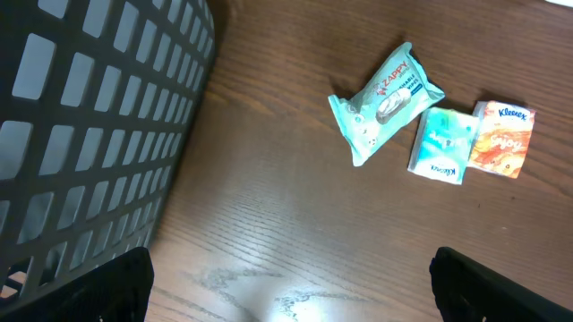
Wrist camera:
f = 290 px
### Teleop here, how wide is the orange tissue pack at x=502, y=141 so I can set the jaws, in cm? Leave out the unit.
5.0

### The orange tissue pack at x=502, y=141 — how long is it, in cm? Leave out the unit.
7.1

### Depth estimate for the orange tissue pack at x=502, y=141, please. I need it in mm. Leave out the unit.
297

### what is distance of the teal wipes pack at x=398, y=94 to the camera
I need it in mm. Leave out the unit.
296

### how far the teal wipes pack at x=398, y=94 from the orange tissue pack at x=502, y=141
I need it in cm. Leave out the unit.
11.9

